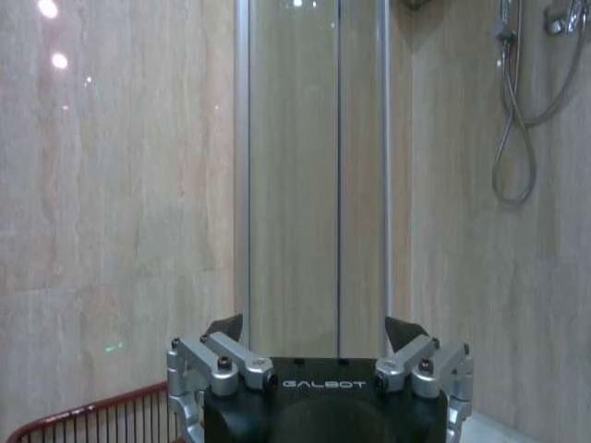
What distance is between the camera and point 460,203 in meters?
1.177

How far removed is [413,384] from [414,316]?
1.293 metres

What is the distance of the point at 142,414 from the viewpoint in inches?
28.08

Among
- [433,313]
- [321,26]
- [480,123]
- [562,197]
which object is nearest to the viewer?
[321,26]

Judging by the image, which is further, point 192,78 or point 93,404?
point 192,78

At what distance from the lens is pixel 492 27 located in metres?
1.099

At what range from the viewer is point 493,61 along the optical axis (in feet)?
3.593

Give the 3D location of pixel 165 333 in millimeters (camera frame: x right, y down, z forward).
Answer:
(-332, 207, 747)

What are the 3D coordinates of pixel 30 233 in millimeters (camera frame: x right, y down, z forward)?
(-537, 15, 598)

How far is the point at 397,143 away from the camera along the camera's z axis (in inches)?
49.78

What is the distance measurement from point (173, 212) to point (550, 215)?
114.5 centimetres

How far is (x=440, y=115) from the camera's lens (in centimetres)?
125.0

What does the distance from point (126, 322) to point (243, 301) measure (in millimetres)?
281

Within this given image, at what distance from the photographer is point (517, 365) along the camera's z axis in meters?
1.016

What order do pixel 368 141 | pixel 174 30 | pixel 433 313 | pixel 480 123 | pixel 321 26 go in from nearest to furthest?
pixel 368 141, pixel 321 26, pixel 174 30, pixel 480 123, pixel 433 313

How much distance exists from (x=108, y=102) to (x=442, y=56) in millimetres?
1219

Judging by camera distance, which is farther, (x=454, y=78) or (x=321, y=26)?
(x=454, y=78)

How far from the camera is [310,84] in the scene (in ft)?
2.070

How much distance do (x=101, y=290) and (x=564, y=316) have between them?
129.9 centimetres

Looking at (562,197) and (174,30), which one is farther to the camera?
(562,197)

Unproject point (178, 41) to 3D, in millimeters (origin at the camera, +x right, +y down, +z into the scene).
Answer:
(-303, -345, 756)

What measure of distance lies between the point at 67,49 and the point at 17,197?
250 millimetres

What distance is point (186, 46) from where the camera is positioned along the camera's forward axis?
2.522 feet
